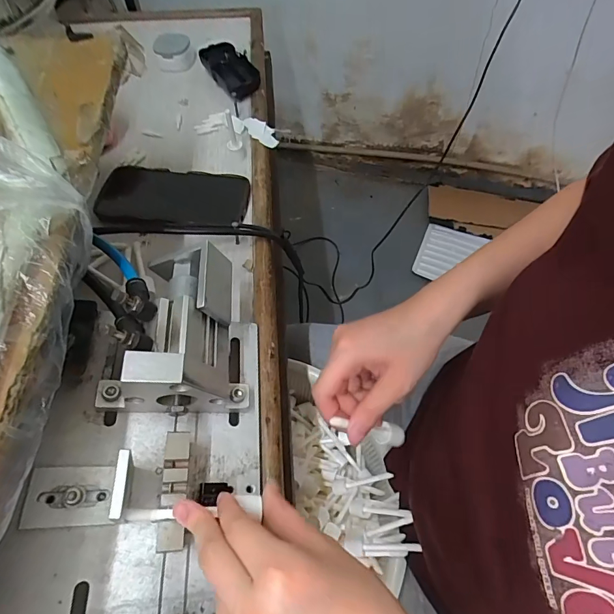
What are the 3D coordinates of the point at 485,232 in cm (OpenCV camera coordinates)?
(64.3, -26.8, 142.8)

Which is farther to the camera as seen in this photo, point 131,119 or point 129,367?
point 131,119

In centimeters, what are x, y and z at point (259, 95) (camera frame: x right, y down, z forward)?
(-6.8, -30.0, 56.4)

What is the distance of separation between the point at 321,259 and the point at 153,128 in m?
0.889

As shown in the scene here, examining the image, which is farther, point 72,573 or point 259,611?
point 72,573

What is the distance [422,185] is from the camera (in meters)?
1.587

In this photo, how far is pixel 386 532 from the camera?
43.5 centimetres

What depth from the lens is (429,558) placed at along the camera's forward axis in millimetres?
338

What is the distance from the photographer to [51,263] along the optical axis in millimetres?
234

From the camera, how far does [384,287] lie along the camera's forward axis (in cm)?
138.0

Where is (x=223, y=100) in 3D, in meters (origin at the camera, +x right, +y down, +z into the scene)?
(-0.119, -0.293, 0.565)

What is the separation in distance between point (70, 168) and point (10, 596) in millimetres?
265

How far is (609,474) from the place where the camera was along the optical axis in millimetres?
176

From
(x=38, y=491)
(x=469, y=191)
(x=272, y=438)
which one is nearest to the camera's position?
(x=38, y=491)

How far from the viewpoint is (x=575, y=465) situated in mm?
186

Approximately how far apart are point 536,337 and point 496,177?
4.636 ft

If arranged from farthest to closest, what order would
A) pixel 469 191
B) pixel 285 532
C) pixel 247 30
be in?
pixel 469 191 → pixel 247 30 → pixel 285 532

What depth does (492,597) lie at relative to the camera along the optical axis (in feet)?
0.826

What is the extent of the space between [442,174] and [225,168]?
1.265m

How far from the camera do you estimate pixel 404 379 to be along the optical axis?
0.292 m

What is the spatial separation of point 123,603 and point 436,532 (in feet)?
0.758

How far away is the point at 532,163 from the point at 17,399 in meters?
1.607

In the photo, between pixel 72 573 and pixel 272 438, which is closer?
pixel 72 573
